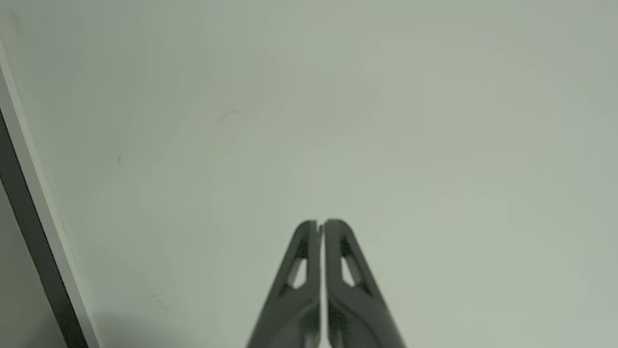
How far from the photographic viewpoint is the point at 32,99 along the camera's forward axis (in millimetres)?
599

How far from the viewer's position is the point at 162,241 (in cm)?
70.3

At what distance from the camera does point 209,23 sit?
21.64 inches

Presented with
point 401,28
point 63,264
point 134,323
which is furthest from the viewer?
point 134,323

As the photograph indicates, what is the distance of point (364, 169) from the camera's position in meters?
0.64

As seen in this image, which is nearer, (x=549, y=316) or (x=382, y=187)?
(x=382, y=187)

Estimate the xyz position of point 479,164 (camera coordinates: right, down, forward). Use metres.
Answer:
(0.259, -0.014, 0.628)

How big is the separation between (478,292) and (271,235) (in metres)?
0.39

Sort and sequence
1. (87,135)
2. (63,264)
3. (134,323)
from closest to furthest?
(87,135) → (63,264) → (134,323)

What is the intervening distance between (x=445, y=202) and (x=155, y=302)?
553mm

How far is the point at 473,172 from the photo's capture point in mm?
633

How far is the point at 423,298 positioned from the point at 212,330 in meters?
0.41

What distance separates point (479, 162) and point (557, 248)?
0.727 feet

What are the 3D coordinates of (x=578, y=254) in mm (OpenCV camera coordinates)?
(458, 137, 685)

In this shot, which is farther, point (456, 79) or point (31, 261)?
point (31, 261)

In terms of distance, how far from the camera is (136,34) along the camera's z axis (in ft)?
1.83

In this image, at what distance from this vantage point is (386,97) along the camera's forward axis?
58.8 cm

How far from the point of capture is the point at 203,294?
75.2 centimetres

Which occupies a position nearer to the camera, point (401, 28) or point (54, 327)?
point (401, 28)

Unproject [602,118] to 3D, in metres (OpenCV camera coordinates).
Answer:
(0.420, -0.079, 0.586)

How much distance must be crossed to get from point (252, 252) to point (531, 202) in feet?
1.52

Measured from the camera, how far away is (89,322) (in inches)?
30.74

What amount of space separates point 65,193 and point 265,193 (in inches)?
12.83
